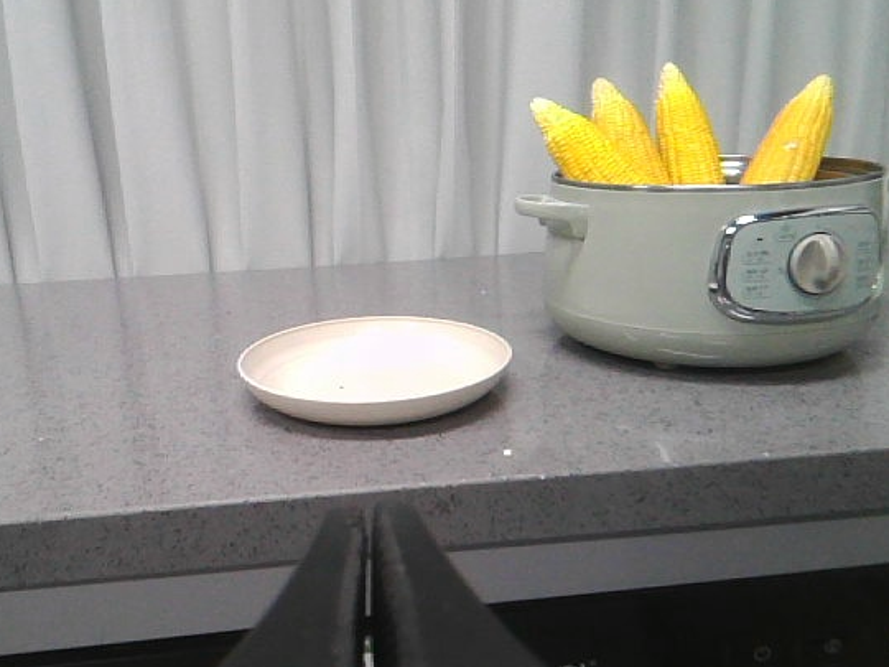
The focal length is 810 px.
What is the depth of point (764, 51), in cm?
103.1
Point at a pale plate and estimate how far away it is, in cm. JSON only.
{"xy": [353, 371], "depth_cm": 63.7}
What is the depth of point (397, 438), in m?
0.514
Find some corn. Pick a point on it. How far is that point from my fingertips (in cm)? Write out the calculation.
Where the fingertips would meet: at (364, 559), depth ≈ 12.0 cm
Corn: at (787, 157), depth ≈ 61.9 cm
Forward = object depth − fingertip depth = 61.9 − 12.0 = 49.9 cm
Right of the fingertips ≈ 32.1 cm
Down from the fingertips ≈ -18.0 cm
Distance = √(forward² + right² + down²) = √(49.9² + 32.1² + (-18.0)²) = 62.0 cm
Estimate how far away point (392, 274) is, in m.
1.009
